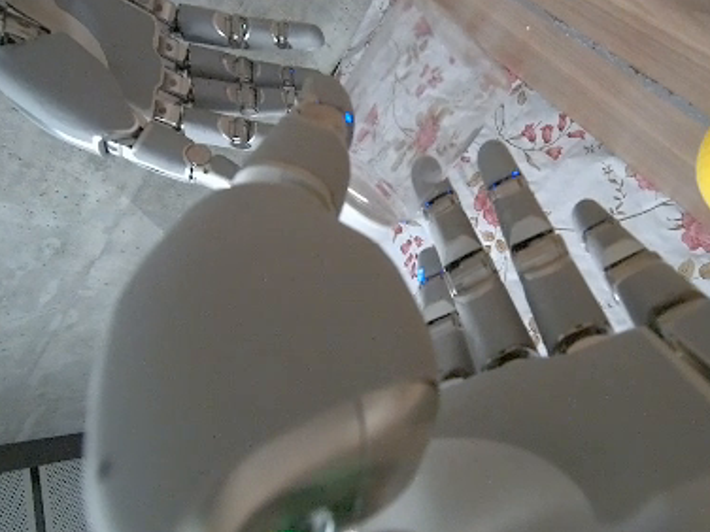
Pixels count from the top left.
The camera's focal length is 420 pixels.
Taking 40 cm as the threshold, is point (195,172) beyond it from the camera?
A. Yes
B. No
B.

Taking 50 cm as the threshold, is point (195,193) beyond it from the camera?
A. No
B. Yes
B.

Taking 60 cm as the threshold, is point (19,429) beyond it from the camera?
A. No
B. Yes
B.

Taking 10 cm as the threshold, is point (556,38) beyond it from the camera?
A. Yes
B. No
A.

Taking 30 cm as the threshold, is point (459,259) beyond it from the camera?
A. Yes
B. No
B.

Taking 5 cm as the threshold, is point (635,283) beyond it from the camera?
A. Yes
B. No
A.

